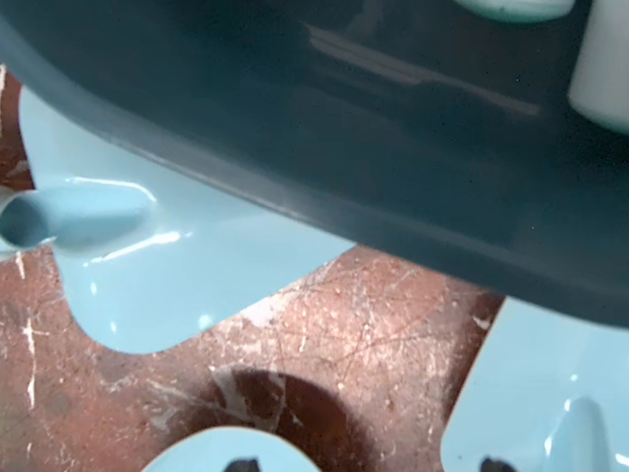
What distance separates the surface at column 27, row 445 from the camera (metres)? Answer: 0.210
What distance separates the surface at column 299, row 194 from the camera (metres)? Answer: 0.089
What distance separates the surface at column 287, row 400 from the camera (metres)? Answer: 0.184
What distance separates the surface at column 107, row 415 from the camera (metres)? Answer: 0.200
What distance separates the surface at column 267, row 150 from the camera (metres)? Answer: 0.094
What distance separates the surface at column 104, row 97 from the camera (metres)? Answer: 0.092
